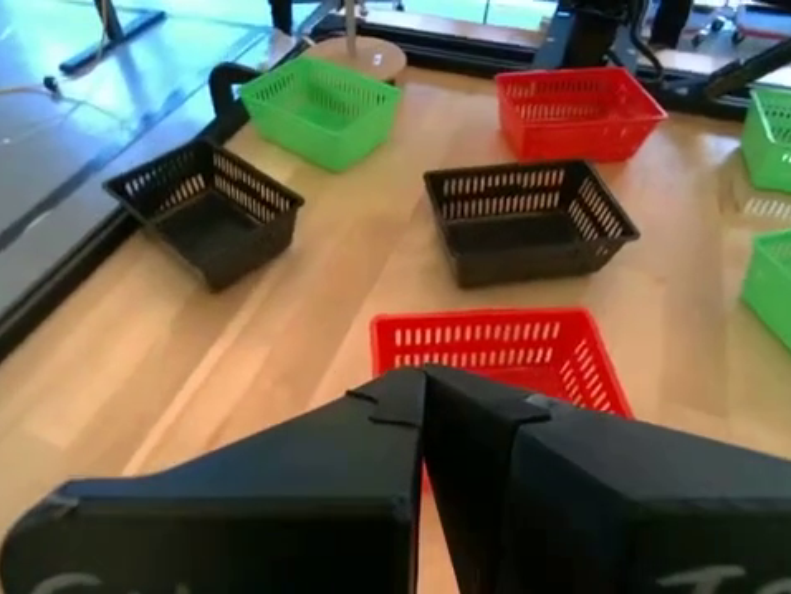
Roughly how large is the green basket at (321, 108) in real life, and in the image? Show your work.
True size ≈ 16.9 cm
Edge pixels: (248, 84), (387, 138)
Size in the image = √((387 − 248)² + (138 − 84)²) = 149 px
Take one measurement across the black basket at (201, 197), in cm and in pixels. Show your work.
True size ≈ 10.4 cm
Edge pixels: (169, 244), (246, 162)
Size in the image = √((246 − 169)² + (244 − 162)²) = 112 px
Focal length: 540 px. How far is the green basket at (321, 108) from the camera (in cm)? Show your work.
Distance = focal length × true size ÷ size in the image = 540 × 16.9 ÷ 149 = 61.2 cm
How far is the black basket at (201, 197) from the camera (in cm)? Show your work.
Distance = focal length × true size ÷ size in the image = 540 × 10.4 ÷ 112 = 50.1 cm
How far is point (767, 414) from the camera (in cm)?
38.6
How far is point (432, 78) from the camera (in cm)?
74.3
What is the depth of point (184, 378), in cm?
40.5
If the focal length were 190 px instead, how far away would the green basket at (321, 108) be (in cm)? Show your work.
Distance = focal length × true size ÷ size in the image = 190 × 16.9 ÷ 149 = 21.6 cm
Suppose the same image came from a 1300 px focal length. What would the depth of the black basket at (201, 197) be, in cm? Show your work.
Distance = focal length × true size ÷ size in the image = 1300 × 10.4 ÷ 112 = 120.7 cm
